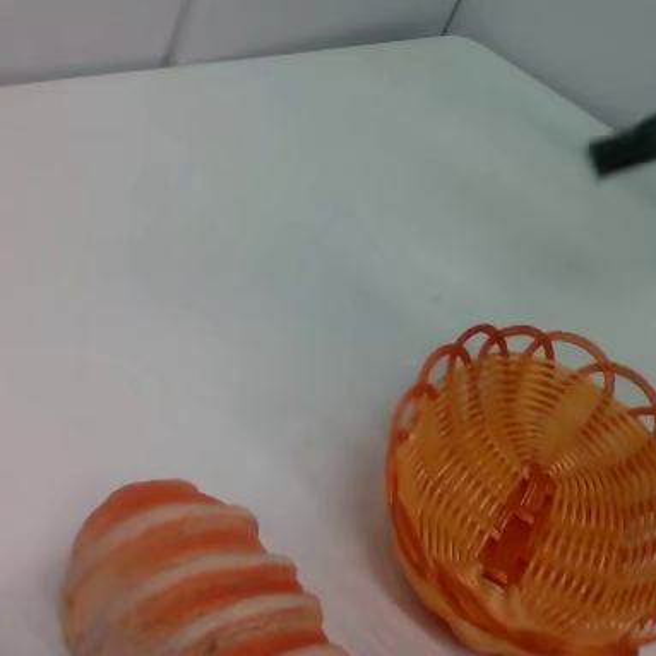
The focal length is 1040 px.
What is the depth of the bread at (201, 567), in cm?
27.4
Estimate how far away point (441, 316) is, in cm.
52.2
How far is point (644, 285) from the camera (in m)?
0.659
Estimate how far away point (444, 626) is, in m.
0.358
